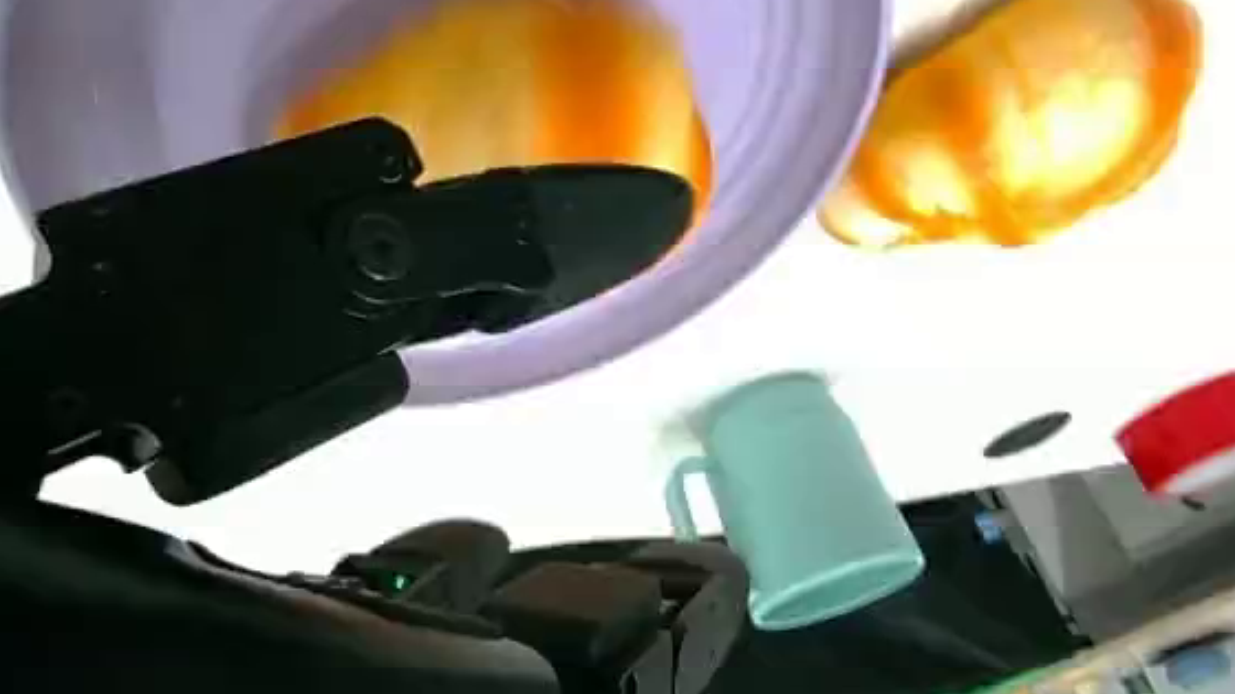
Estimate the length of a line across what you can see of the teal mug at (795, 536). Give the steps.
Real size ≈ 11.3 cm
Endpoints: (722, 398), (837, 614)
Apparent size = √((837 - 722)² + (614 - 398)²) = 245 px
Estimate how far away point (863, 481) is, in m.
0.367
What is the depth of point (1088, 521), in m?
1.937
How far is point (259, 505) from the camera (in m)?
0.361
